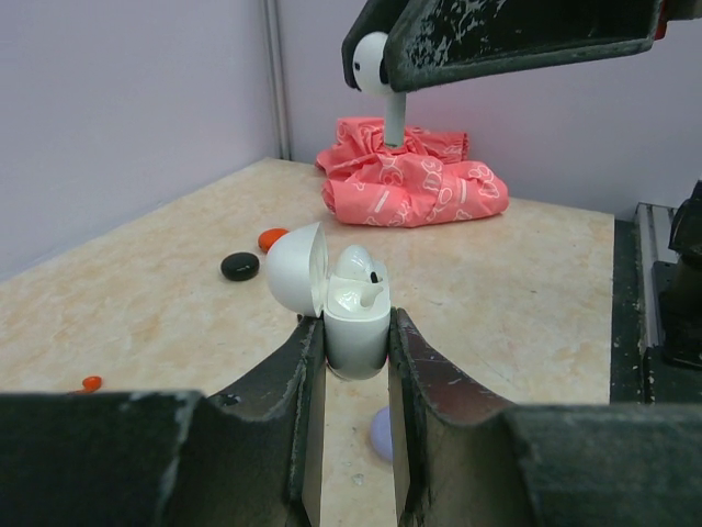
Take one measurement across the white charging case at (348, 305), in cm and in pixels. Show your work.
Real span: about 4.7 cm
Edge pixels: (289, 231), (385, 351)
Apparent span = sqrt((385 - 289)^2 + (351 - 231)^2) = 154 px
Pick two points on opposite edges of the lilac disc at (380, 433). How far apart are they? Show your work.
Real span: about 3.6 cm
Edge pixels: (379, 410), (382, 457)
Apparent span = sqrt((382 - 379)^2 + (457 - 410)^2) = 47 px
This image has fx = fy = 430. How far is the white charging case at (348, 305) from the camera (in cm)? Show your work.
Depth = focal length * real span / apparent span = 430 * 4.7 / 154 = 13.1 cm
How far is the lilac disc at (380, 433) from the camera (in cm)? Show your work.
Depth = focal length * real span / apparent span = 430 * 3.6 / 47 = 32.9 cm
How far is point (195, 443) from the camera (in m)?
0.039
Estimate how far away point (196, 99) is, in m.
0.769
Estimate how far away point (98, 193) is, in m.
0.651
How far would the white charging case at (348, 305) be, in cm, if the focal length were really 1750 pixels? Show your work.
Depth = focal length * real span / apparent span = 1750 * 4.7 / 154 = 53.4 cm
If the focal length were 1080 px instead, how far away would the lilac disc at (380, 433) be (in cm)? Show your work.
Depth = focal length * real span / apparent span = 1080 * 3.6 / 47 = 82.7 cm
